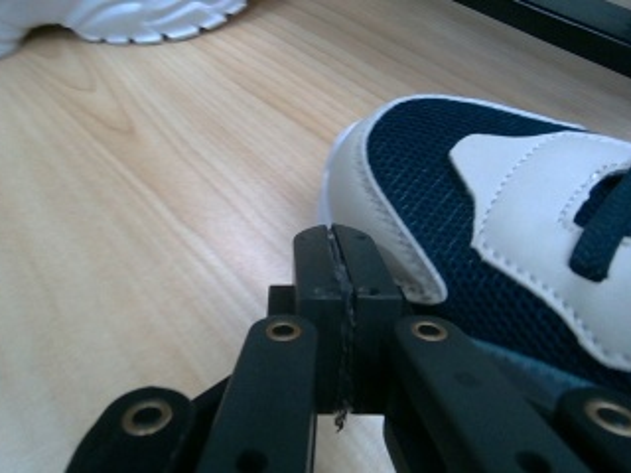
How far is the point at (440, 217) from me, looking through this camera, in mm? 108mm
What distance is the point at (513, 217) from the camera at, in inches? 4.0in
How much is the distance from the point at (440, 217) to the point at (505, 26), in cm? 17.0cm
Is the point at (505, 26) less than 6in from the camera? no
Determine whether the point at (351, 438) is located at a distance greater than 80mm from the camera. yes
